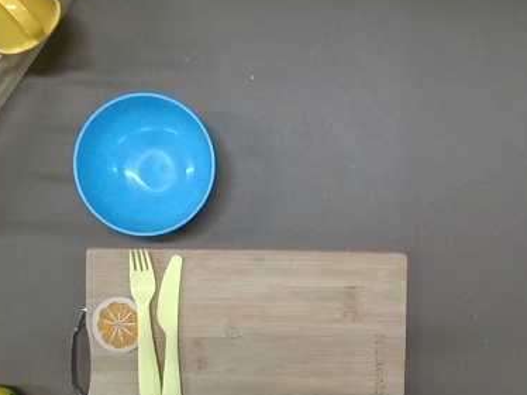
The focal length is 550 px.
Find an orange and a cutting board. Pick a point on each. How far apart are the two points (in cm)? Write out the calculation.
Orange: pixel (116, 326), depth: about 55.7 cm
Cutting board: pixel (293, 335), depth: about 56.1 cm
Offset across the image: about 18.2 cm
Depth offset = 56.1 - 55.7 = 0.4 cm
Straight-line distance = sqrt(offset across the image^2 + depth offset^2) = sqrt(18.2^2 + 0.4^2) = 18.2 cm
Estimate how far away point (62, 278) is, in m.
0.574
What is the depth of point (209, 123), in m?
0.568
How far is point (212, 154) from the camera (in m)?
0.518
